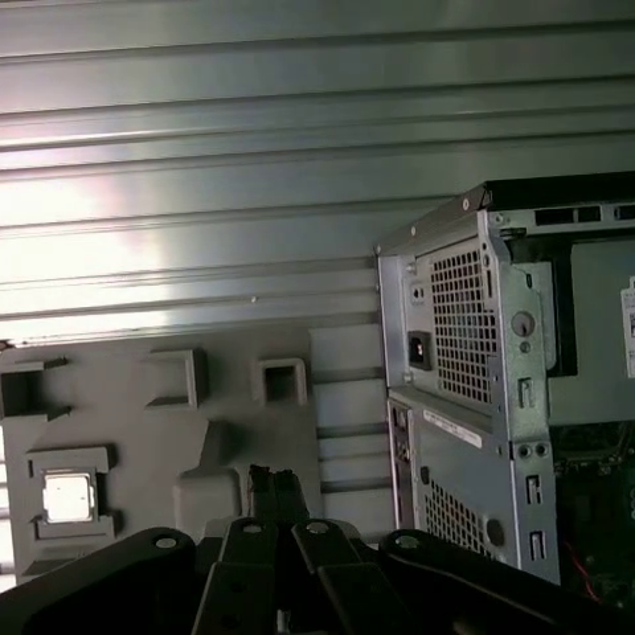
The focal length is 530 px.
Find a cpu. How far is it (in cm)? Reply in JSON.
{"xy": [70, 496], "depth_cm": 35.2}
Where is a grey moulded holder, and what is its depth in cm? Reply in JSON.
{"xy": [229, 398], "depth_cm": 36.8}
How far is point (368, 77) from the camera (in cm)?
37.0
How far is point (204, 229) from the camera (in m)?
0.371
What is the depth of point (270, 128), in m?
0.370
